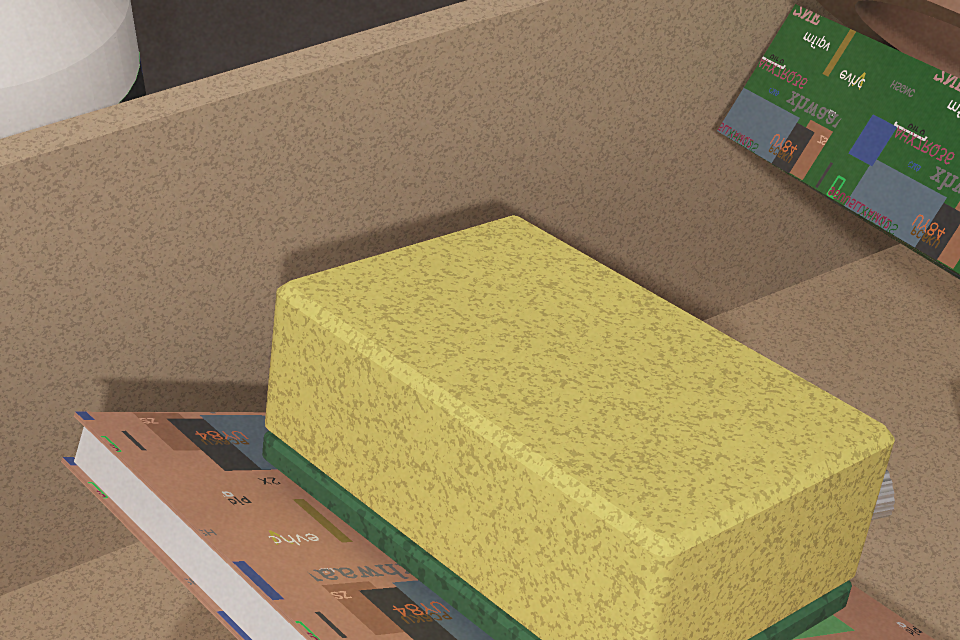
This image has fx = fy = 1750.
Input: What's the distance to the sponge located at (567, 445) from the camera position?
[a] 16.6 centimetres
[b] 9.6 centimetres
[c] 28.7 centimetres
[d] 49.5 centimetres
Output: c
Input: Where along the depth axis is point (177, 272), counting from the camera?
[a] 38.0 centimetres
[b] 75.6 centimetres
Output: a
Input: Of point (161, 137) and point (294, 600), which one is farther from the camera?
[a] point (294, 600)
[b] point (161, 137)
Output: b
Input: I'd like to know which is nearer the camera: point (462, 394) or point (464, 34).
[a] point (464, 34)
[b] point (462, 394)
Output: b
Input: Estimate the camera's range to point (269, 128).
[a] 18.4 centimetres
[b] 9.1 centimetres
[c] 36.9 centimetres
Output: c
